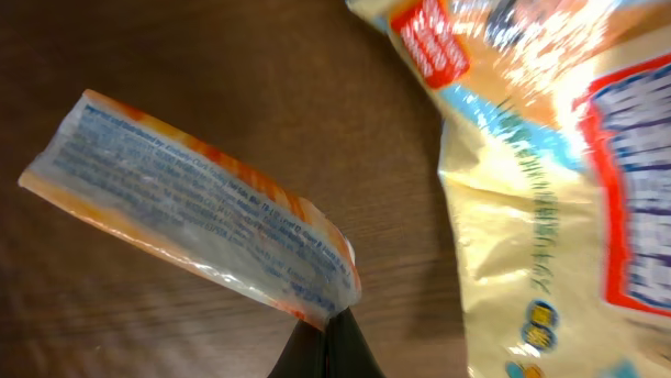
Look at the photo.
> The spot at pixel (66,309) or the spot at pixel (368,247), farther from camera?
The spot at pixel (66,309).
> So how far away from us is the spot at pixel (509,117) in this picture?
129 mm.
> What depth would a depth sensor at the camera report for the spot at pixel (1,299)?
255 mm.
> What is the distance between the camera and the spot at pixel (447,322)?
196 mm.
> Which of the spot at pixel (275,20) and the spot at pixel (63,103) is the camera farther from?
The spot at pixel (63,103).
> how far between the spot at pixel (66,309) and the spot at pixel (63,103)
142 mm.
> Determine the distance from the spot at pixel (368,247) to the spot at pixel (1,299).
273 mm.
